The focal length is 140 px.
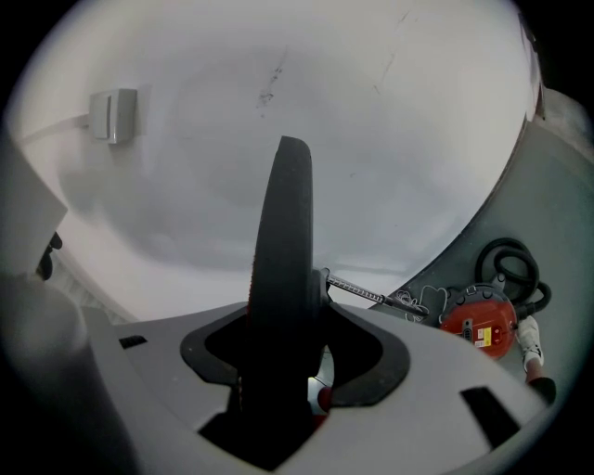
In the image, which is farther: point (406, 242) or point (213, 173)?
point (406, 242)

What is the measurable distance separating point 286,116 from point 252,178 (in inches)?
4.48

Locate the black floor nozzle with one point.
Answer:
(283, 250)

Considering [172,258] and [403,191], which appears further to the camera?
[172,258]

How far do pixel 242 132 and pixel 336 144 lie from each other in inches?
5.89

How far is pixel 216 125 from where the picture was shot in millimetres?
159

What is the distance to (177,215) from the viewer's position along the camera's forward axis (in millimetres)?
248

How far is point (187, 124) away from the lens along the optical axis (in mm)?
146

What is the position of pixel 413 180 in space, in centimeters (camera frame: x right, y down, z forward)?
(27.0, -13.2, 26.0)

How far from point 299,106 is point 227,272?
443mm

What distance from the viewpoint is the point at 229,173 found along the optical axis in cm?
21.4

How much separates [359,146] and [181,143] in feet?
0.979

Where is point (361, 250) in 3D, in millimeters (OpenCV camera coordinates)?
(196, 42, 411)

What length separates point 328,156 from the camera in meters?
0.216

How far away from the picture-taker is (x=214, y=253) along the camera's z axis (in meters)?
0.340

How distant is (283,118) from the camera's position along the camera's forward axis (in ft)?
0.555

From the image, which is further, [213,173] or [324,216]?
[324,216]

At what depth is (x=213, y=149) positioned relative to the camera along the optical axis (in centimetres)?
18.3
